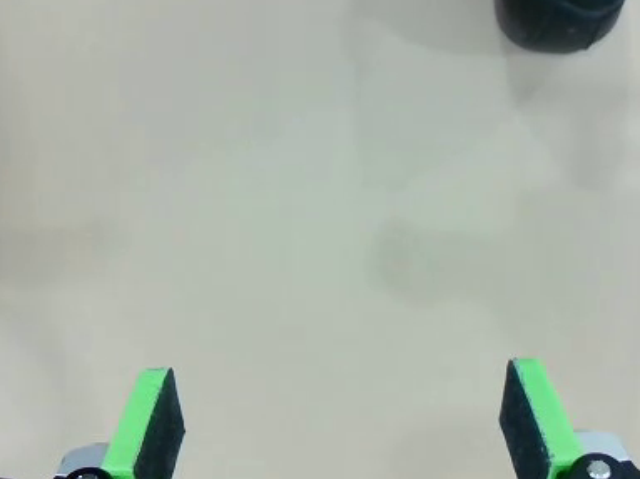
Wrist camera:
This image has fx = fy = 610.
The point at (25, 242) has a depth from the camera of 39.0 centimetres.
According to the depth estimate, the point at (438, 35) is 33.4 centimetres from the camera.
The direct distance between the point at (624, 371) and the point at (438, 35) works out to 24.1 centimetres.
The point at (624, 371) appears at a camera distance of 35.2 centimetres.
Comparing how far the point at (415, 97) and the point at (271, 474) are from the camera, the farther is the point at (271, 474).
